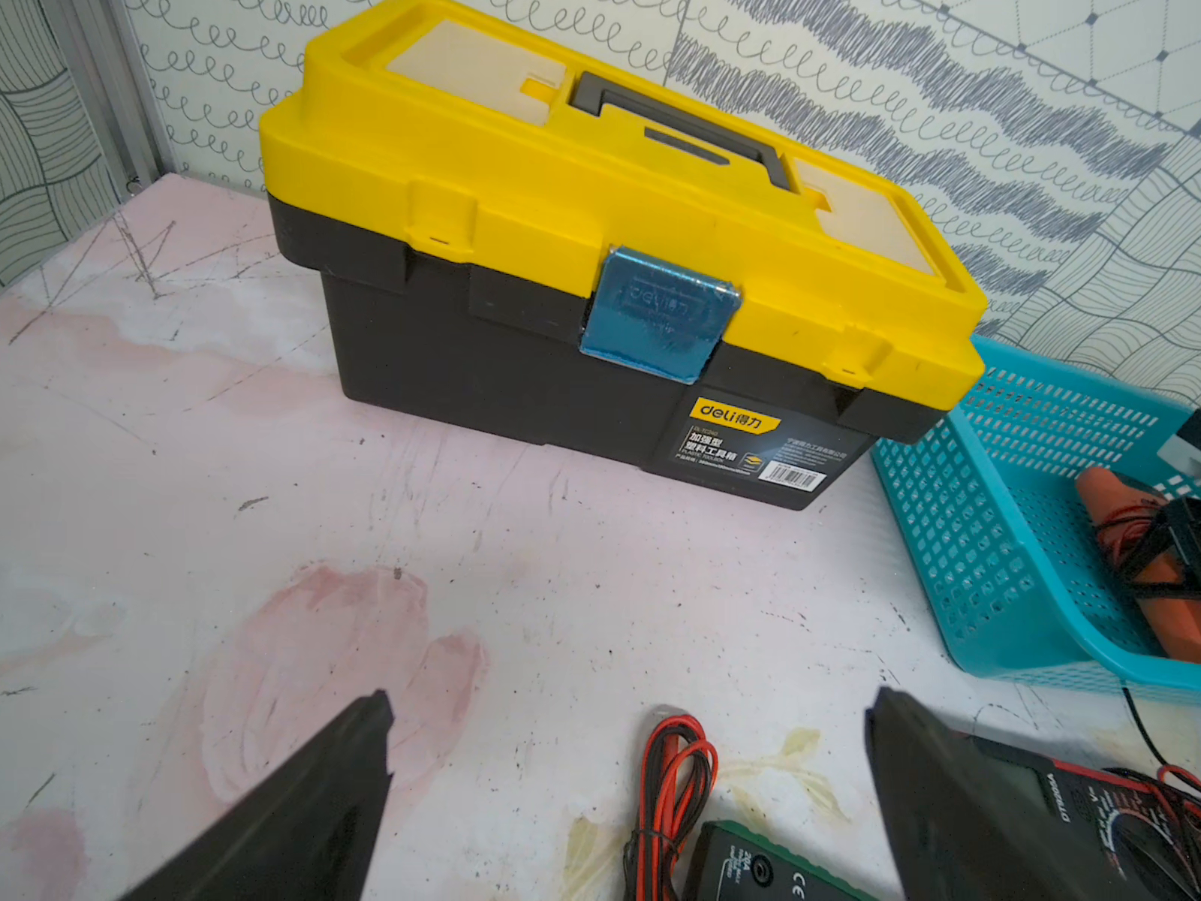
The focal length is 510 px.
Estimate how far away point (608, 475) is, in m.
0.35
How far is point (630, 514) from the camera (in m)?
0.33
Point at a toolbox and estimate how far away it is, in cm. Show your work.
Position in the image: (609, 276)
Edge pixels: (262, 143), (941, 417)
Apparent span = sqrt((941 - 262)**2 + (417 - 143)**2) = 732 px
Physical span ~ 34.0 cm
Depth = focal length * physical span / apparent span = 510 * 34.0 / 732 = 23.7 cm
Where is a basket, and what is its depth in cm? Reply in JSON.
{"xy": [1039, 621], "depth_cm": 27.5}
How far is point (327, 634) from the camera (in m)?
0.24
